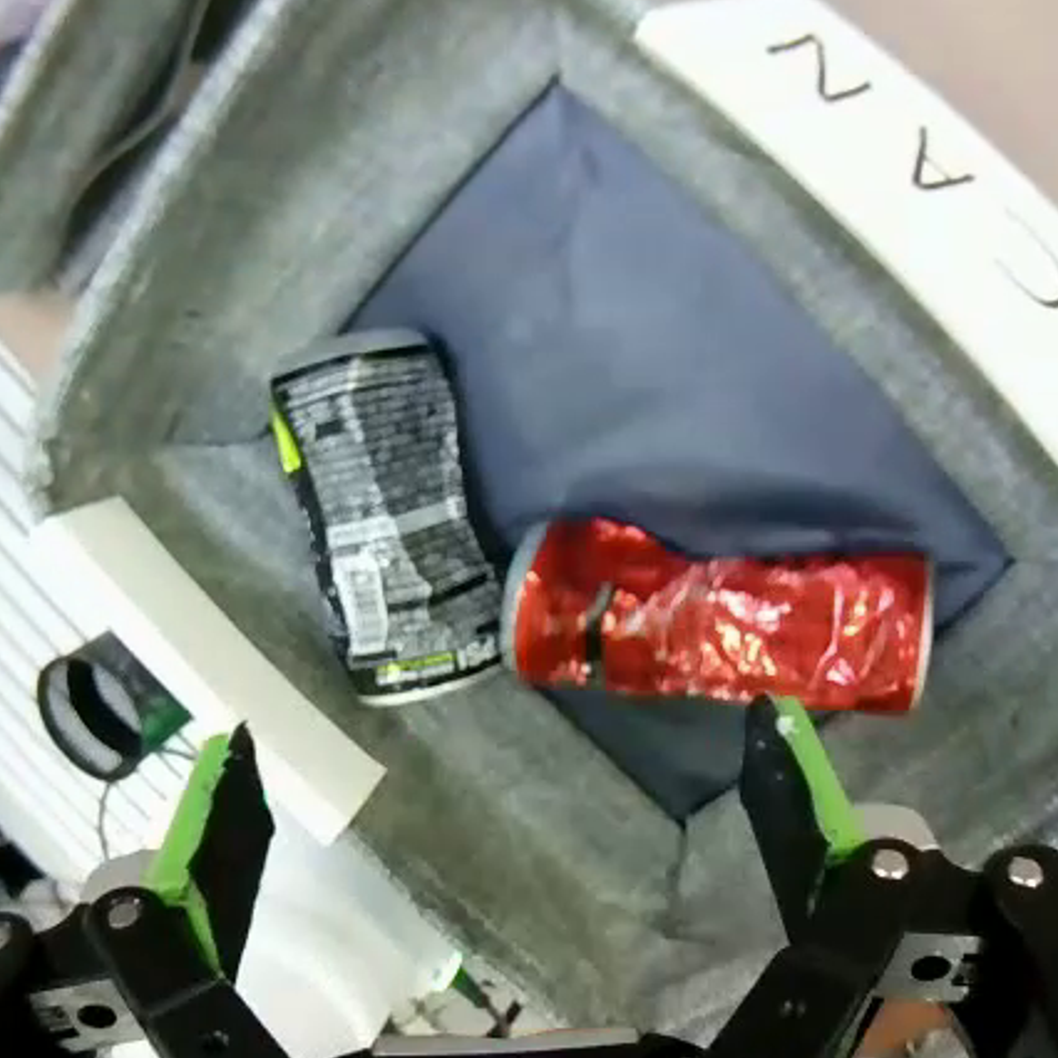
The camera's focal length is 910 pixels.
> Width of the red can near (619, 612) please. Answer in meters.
0.042m
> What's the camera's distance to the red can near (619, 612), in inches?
10.7in
